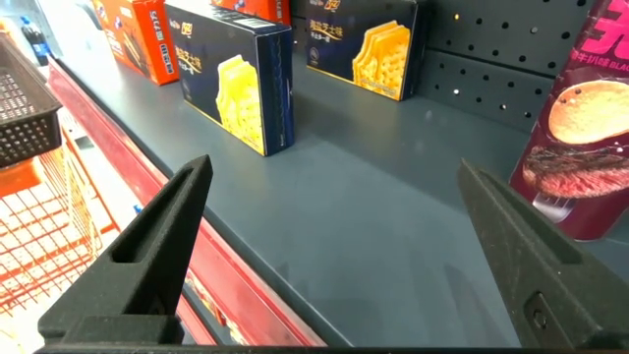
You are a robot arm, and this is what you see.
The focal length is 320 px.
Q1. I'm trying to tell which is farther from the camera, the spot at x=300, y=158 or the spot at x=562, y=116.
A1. the spot at x=300, y=158

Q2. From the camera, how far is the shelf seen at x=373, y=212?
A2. about 21.3 centimetres

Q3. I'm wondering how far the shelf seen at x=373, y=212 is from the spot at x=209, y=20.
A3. about 18.1 centimetres

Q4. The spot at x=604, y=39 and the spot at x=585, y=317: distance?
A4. about 14.6 centimetres

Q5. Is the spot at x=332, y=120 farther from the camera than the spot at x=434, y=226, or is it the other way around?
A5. the spot at x=332, y=120

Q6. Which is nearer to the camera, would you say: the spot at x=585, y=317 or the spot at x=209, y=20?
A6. the spot at x=585, y=317

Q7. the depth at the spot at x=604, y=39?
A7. about 14.6 centimetres

